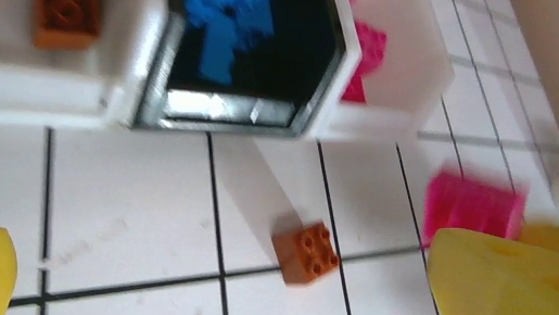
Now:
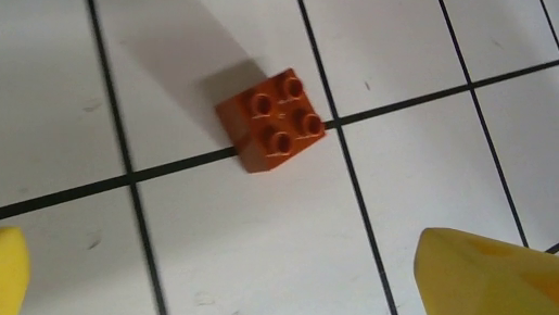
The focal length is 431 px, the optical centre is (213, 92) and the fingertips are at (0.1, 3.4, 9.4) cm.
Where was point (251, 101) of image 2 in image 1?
[301, 238]
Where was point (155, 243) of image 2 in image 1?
out of view
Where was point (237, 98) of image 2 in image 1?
[289, 234]
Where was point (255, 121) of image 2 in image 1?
[303, 251]
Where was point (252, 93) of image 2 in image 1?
[302, 233]
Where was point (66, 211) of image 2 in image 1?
[185, 290]
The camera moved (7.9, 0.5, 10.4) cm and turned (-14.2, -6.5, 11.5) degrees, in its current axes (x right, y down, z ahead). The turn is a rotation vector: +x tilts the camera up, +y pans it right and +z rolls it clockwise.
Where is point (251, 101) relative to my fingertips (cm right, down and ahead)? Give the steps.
Match in image 1: (301, 238)
Lens distortion: small
Corrected for the turn = (301, 238) rotated by (14.2, 6.5, -11.5) degrees = (365, 105)
Shift in x = 365 − 251 = 114 px
Pixels from centre = 365 − 213 = 152 px
Depth = (focal length × move right − pixels from centre × move ahead) ÷ shift = (431 × 7.9 − 152 × 10.4) ÷ 114 = (3404.9 − 1580.8) ÷ 114 = 1824.1 ÷ 114 = 16.0 cm
Right of the camera = (x − centre x) × depth ÷ focal length = (251 − 213) × 16.0 ÷ 431 = 1.4 cm
Down from the camera = (y − centre y) × depth ÷ focal length = (101 − 92) × 16.0 ÷ 431 = 0.3 cm
From the fingertips = (right, down, depth) − fingertips = (1.4, 0.3, 16.0) − (0.1, 3.4, 9.4) = (1.3, -3.1, 6.6) cm
Would the fingertips close on that exact spot? no
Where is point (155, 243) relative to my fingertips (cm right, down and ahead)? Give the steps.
Match in image 1: out of view, so can't triangulate
Depth by eye ≈ 15.8 cm
Right of the camera = (x − centre x) × depth ÷ focal length = (155 − 213) × 15.8 ÷ 431 = -2.1 cm
Down from the camera = (y − centre y) × depth ÷ focal length = (243 − 92) × 15.8 ÷ 431 = 5.5 cm
From the fingertips = (right, down, depth) − fingertips = (-2.1, 5.5, 15.8) − (0.1, 3.4, 9.4) = (-2.2, 2.1, 6.4) cm
Would the fingertips close on that exact spot? no
